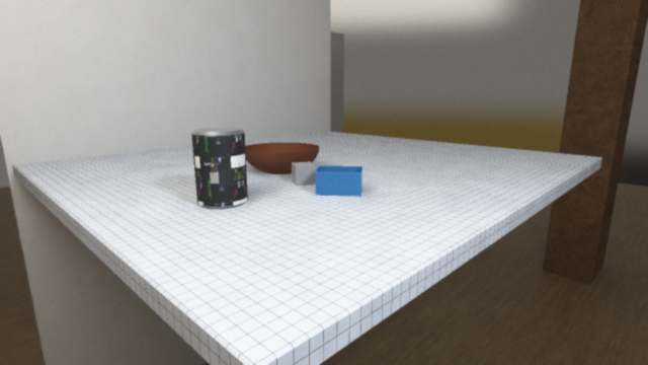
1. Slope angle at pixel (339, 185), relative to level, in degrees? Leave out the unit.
90
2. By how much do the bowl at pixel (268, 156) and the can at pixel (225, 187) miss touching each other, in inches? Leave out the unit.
5.0
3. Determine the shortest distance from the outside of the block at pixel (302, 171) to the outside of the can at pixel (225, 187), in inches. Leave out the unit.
4.3
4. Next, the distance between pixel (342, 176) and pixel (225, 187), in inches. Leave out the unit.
7.2
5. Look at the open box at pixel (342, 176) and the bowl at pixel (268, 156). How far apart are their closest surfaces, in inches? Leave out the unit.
3.3
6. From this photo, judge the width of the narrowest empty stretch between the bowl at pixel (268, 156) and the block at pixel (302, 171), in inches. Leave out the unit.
1.0
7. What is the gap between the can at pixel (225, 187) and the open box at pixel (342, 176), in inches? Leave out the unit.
4.2
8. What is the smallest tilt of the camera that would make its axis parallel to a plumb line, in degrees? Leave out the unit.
77
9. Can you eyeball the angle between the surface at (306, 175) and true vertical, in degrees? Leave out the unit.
0
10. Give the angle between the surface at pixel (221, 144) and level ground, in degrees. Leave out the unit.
90
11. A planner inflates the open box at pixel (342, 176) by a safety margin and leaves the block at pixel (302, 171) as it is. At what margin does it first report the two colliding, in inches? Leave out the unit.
0.9
